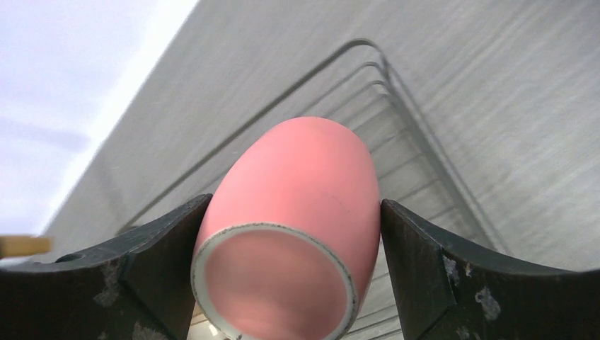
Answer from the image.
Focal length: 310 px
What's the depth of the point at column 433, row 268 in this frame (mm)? 89 mm.
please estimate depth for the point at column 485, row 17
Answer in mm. 307 mm.
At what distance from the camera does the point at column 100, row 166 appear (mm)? 633 mm.
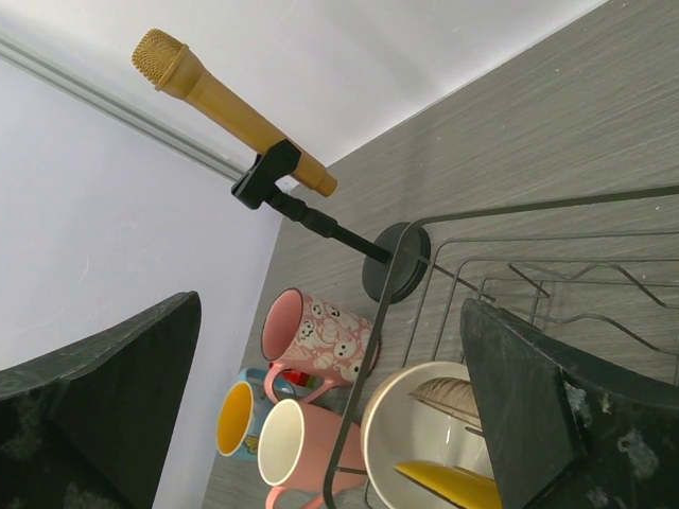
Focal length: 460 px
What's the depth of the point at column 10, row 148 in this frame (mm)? 752 mm.
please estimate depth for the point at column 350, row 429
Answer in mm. 484 mm.
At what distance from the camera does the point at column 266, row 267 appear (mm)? 1005 mm.
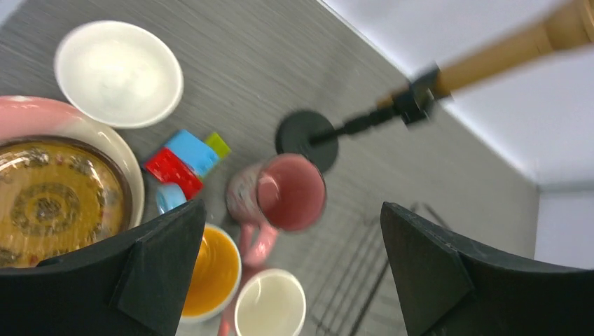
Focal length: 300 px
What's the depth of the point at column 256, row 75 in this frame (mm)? 461 mm.
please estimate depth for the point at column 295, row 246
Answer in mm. 455 mm.
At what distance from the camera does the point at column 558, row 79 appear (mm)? 538 mm.
